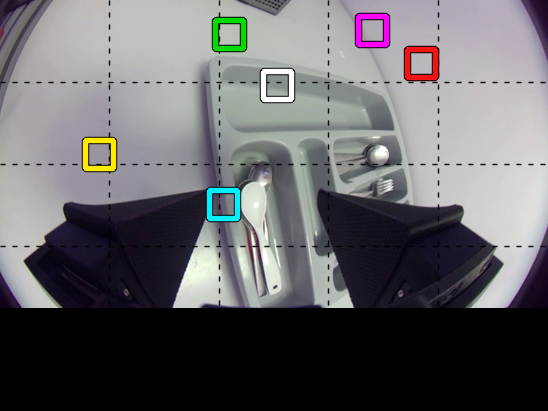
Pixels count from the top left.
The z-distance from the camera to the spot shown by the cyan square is 0.146 m.
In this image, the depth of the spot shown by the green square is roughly 0.235 m.
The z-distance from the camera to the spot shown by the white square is 0.234 m.
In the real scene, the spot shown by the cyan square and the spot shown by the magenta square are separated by 0.787 m, point to point.
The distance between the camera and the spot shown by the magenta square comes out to 0.576 m.
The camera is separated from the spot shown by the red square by 0.443 m.
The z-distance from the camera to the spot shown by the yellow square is 0.122 m.
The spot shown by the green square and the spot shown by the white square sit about 0.102 m from each other.
